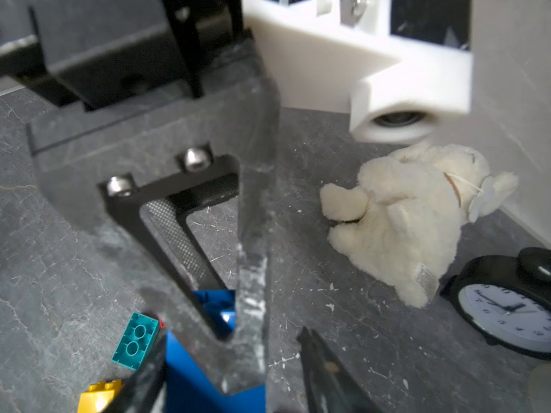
how much do we translate the arm in the plane perpendicular to the gripper's axis to target the lego at (102, 392)
A. right 137 mm / up 158 mm
B. left 137 mm / down 158 mm
C. right 137 mm / down 158 mm
D. left 137 mm / up 158 mm
B

Relative to the gripper, is the small blue studded plastic brick on the left?
A. Yes
B. No
A

what is distance of the small blue studded plastic brick to the camera
A. 264 mm
B. 428 mm
A

Along the approach vector, what's the offset from the TCP to the lego at (102, 392)?
A. 60 mm
B. 92 mm
A

